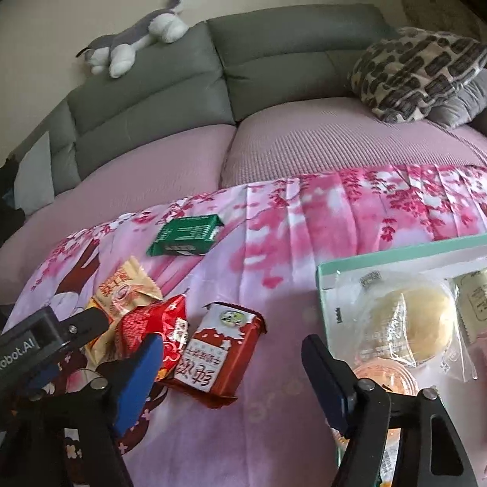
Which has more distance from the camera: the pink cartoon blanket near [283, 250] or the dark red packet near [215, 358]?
the pink cartoon blanket
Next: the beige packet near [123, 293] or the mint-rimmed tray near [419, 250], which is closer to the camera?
the mint-rimmed tray
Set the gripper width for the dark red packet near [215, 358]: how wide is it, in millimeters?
around 44 mm
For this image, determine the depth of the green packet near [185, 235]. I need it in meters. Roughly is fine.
around 0.24 m
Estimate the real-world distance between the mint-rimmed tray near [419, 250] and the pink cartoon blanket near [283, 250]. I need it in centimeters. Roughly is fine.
around 12 cm
